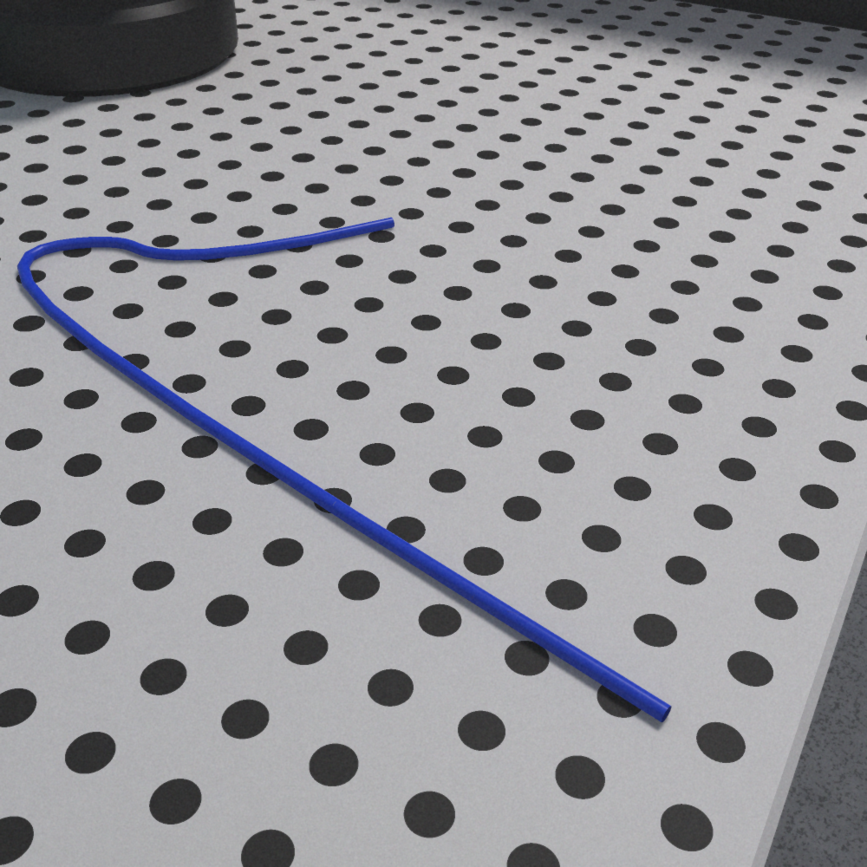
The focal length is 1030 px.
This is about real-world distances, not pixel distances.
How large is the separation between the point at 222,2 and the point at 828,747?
46.85 inches

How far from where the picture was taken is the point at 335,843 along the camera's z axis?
17.7cm

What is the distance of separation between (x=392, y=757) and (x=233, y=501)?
0.263ft

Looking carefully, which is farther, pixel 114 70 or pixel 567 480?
pixel 114 70

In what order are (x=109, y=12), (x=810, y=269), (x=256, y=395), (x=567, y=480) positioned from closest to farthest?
(x=567, y=480) → (x=256, y=395) → (x=810, y=269) → (x=109, y=12)

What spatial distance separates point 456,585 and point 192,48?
1.087ft

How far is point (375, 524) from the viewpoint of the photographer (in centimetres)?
23.4

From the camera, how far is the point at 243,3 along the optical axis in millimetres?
562

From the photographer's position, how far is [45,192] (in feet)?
1.230

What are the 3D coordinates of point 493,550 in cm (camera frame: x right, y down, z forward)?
(1.4, 2.7, 23.3)

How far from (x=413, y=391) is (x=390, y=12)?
0.347 m

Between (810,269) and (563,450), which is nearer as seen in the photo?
(563,450)

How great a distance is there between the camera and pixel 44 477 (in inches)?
9.87

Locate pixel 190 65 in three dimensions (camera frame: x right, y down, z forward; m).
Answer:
(-0.108, -0.164, 0.460)

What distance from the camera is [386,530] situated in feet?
0.765

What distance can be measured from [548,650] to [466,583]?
2.3cm

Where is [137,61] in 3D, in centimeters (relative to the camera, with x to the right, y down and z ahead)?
(-12.7, -15.9, 44.4)

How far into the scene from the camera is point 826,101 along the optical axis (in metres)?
0.460

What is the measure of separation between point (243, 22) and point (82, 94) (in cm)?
12.2

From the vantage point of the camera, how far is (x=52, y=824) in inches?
7.04

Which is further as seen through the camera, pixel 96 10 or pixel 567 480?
pixel 96 10

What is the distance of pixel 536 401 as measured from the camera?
0.278m

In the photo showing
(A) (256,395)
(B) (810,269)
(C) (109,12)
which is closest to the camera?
(A) (256,395)
